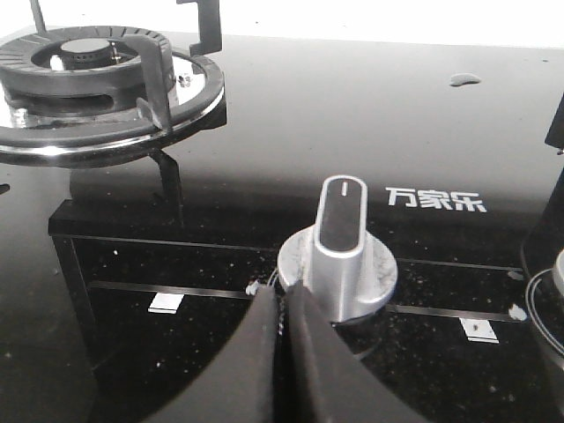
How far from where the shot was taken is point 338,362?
7.0cm

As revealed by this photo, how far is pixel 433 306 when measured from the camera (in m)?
0.160

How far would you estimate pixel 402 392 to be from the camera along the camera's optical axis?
0.133m

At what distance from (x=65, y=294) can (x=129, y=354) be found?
1.57 inches

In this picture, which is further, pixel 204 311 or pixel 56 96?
pixel 56 96

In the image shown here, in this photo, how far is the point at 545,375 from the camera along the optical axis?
5.41 inches

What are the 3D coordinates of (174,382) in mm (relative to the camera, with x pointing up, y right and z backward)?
(-58, -33, -135)

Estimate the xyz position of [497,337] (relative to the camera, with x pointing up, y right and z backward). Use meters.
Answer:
(-0.049, 0.073, -0.148)

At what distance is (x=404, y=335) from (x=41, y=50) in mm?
294

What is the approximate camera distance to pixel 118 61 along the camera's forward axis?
30.6 cm

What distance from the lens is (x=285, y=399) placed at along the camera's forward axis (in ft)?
0.278

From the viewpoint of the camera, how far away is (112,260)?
177 mm

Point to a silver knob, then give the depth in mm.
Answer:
[338,246], 127 mm

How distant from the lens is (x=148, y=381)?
13.6 cm

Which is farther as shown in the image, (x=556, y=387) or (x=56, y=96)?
(x=56, y=96)

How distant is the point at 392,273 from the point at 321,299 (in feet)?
0.099

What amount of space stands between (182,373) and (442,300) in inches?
3.75

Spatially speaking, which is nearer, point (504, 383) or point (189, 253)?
point (504, 383)
